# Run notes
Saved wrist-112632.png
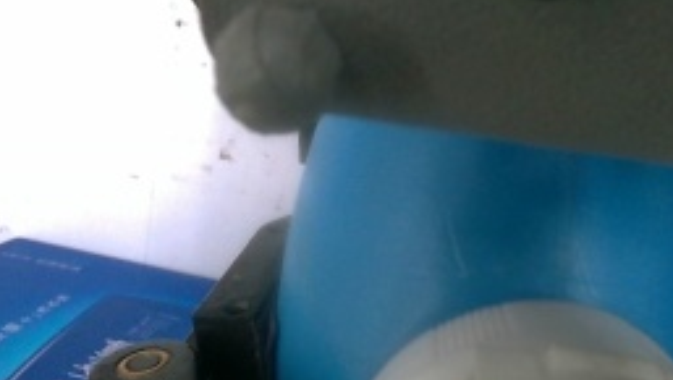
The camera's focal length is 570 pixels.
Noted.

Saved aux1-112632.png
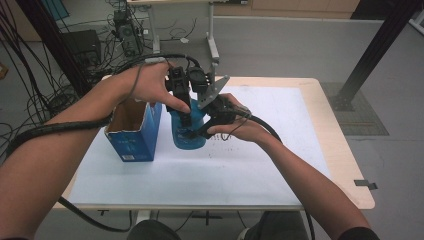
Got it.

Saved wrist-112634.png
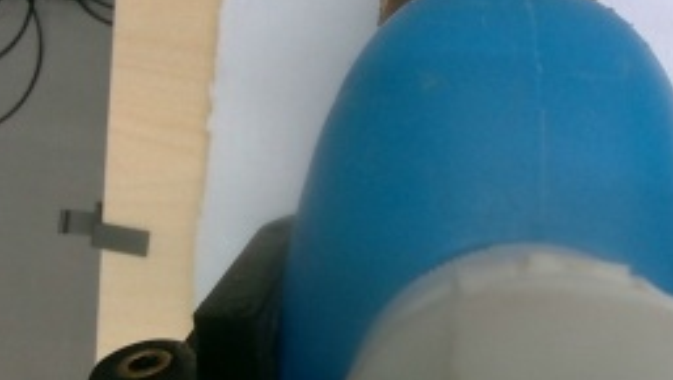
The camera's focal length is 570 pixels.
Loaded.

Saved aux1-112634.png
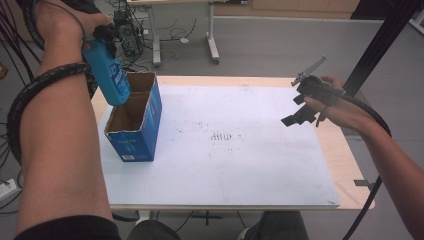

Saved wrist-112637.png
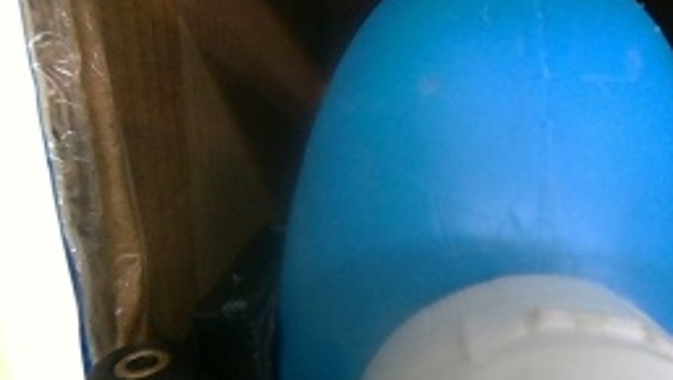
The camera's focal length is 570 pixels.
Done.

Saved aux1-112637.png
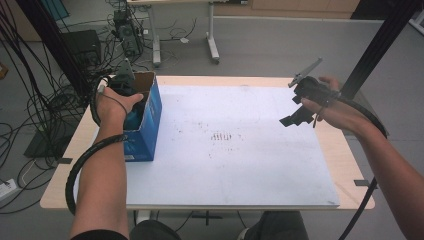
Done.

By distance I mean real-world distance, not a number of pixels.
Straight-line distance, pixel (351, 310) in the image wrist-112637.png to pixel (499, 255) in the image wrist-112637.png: 2 cm.
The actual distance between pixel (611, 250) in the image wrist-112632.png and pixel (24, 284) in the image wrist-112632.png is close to 33 cm.
